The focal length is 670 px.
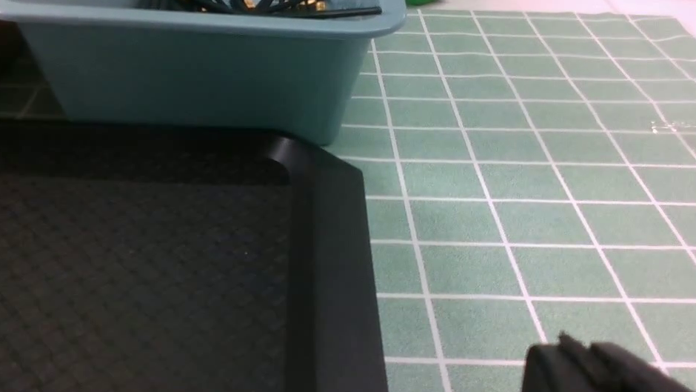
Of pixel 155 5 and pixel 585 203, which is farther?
pixel 155 5

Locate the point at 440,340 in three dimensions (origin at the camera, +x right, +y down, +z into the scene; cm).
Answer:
(4.1, 6.4, 29.7)

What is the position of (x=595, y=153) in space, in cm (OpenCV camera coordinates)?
(15.5, -2.7, 42.7)

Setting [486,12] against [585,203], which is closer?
[585,203]

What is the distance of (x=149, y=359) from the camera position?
10.94 inches

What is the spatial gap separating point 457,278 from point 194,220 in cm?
14.0

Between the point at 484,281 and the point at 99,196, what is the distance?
0.21m

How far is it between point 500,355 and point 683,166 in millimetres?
209

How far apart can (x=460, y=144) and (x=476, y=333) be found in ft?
0.53

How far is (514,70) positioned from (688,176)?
0.510ft

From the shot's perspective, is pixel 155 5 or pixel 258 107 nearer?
pixel 258 107

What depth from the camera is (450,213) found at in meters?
0.37

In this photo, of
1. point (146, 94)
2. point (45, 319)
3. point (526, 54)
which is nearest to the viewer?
point (45, 319)

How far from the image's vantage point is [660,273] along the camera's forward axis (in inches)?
13.42

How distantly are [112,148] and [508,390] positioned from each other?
10.30 inches

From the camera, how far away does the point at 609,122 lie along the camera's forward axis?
1.508 feet

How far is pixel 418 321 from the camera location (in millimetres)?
306

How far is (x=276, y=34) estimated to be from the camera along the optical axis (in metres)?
0.35

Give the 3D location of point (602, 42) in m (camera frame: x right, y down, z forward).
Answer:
(0.209, -0.126, 0.567)

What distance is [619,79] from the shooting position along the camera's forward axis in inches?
20.11

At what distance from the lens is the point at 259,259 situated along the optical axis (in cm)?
33.3

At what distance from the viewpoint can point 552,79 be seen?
0.51 m

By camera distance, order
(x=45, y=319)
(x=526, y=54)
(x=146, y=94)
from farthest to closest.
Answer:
(x=526, y=54) → (x=146, y=94) → (x=45, y=319)
